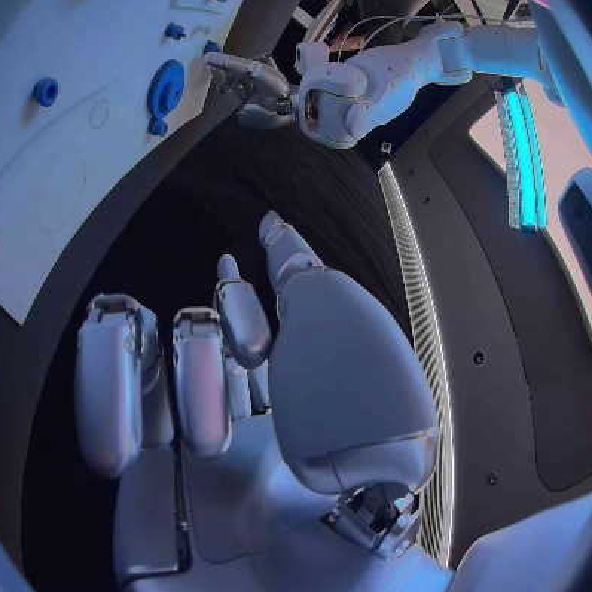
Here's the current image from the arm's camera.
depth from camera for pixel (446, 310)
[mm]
Roughly 1313 mm.

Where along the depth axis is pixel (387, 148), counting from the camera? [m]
Roughly 2.606 m.

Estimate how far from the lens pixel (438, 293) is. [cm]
Roughly 142.6 cm.

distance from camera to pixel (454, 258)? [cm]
Roughly 139.3 cm.

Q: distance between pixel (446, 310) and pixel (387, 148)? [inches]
Roughly 91.0 in.

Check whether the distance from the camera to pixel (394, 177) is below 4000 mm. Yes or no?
Yes.

